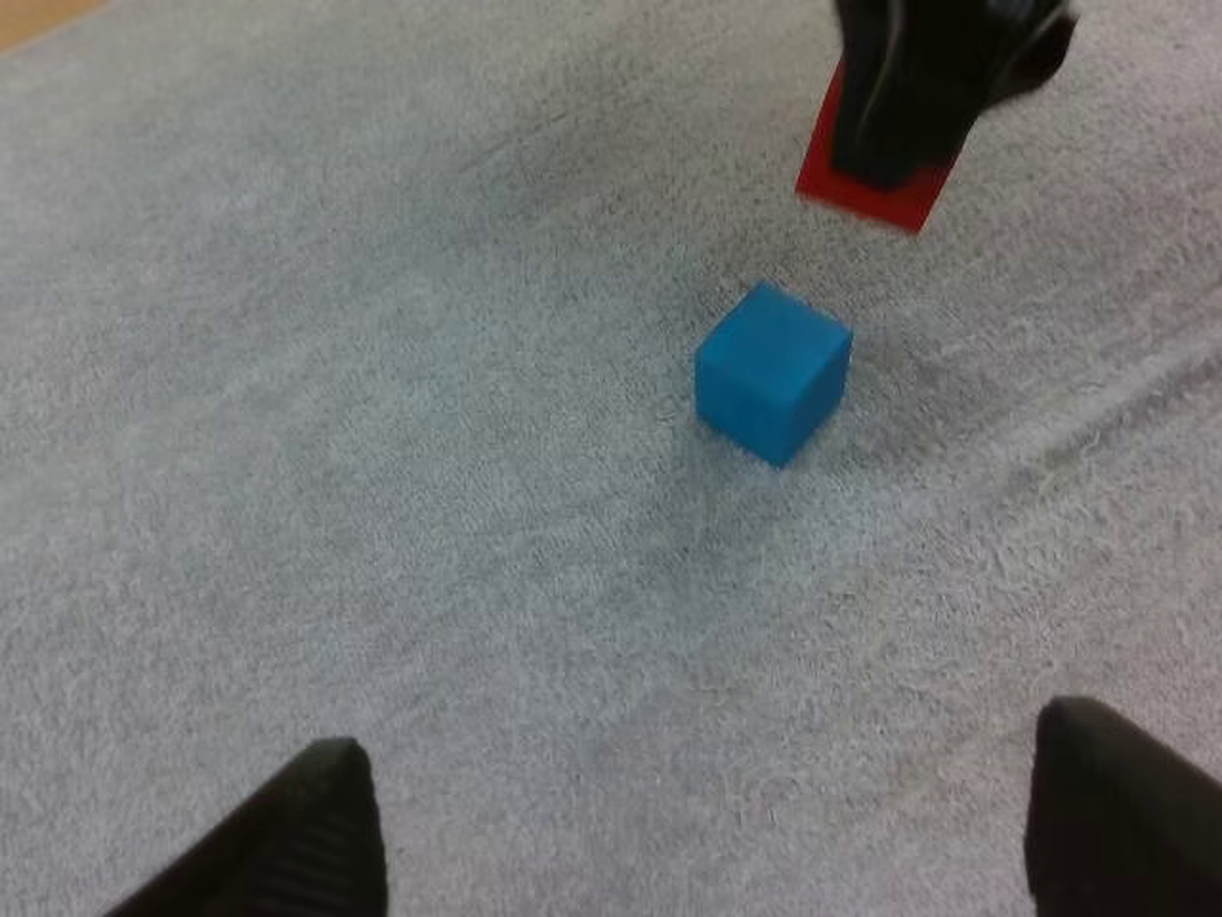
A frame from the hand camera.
Measure the width of the blue cube from the image. [centimeters] Reply in plain English.
My estimate is 4.8 centimetres.
Guess how far the blue cube is from the lens. [centimeters] Reply in plain English.
Roughly 35.2 centimetres from the viewpoint.
